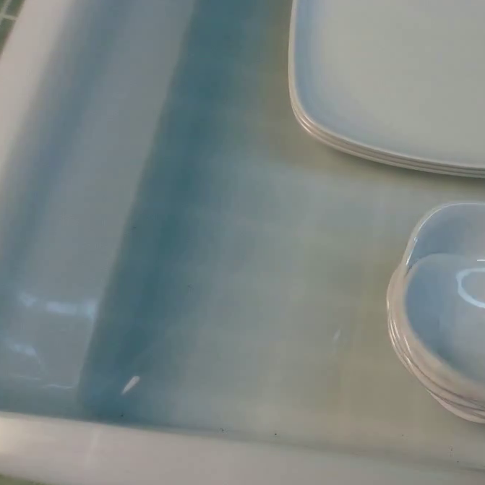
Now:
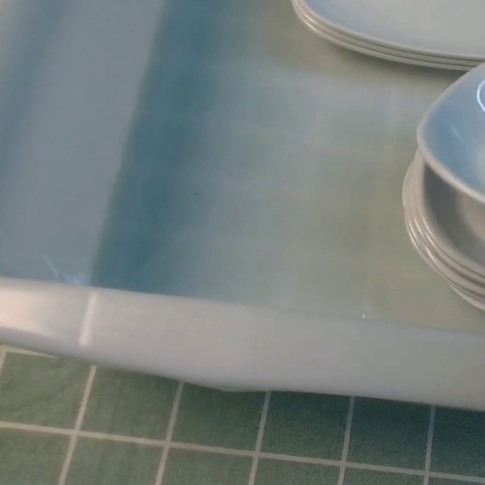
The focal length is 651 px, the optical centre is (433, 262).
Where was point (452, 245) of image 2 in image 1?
[431, 360]
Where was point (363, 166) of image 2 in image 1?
[350, 263]
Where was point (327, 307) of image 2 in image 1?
[309, 403]
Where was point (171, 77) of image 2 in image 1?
[170, 170]
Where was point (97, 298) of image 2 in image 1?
[100, 435]
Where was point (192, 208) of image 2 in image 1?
[184, 301]
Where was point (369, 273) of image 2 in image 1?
[351, 370]
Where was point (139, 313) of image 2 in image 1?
[137, 450]
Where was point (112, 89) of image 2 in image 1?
[113, 185]
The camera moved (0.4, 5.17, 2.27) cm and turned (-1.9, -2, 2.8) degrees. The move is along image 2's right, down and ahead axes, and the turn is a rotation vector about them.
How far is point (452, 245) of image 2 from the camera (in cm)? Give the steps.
In image 1: (431, 360)
Lens distortion: small
Without the rotation = (431, 360) rotated by (1.9, 2, -2.8) degrees = (458, 338)
Disparity in y = 338 - 245 = 93 px
Pixels from centre = 338 - 262 = 76 px
Depth = (focal length * move down - pixels from centre * move ahead) / disparity = (651 * 5.17 - 76 * 2.27) / 93 = (3365.67 - 172.52) / 93 = 3193.15 / 93 = 34.3 cm
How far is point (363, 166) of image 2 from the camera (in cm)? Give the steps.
In image 1: (350, 263)
Lens distortion: small
Without the rotation = (350, 263) rotated by (1.9, 2, -2.8) degrees = (373, 245)
Disparity in y = 245 - 166 = 79 px
Pixels from centre = 245 - 262 = -17 px
Depth = (focal length * move down - pixels from centre * move ahead) / disparity = (651 * 5.17 - (-17) * 2.27) / 79 = (3365.67 - (-38.59)) / 79 = 3404.26 / 79 = 43.1 cm
